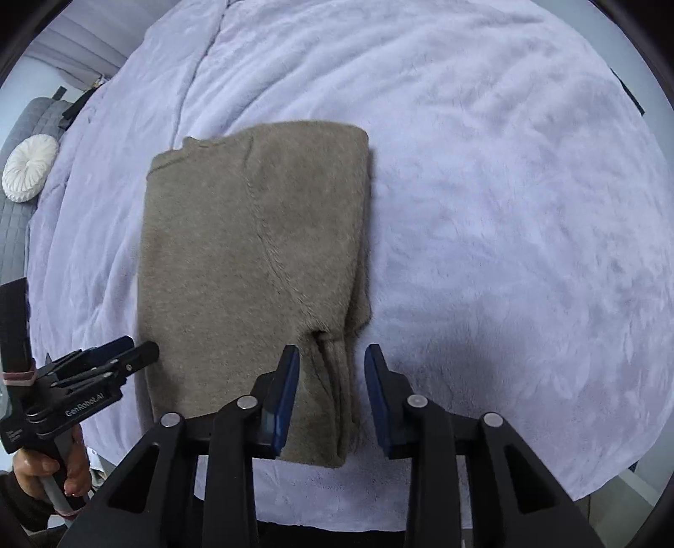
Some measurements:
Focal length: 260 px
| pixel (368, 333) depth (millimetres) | 172 |
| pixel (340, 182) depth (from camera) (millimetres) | 167 |
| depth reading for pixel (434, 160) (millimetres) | 171 |
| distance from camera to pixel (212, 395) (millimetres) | 168 |
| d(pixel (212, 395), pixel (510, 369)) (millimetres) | 217 |
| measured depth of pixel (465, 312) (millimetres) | 157 |
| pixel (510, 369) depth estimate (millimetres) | 144 |
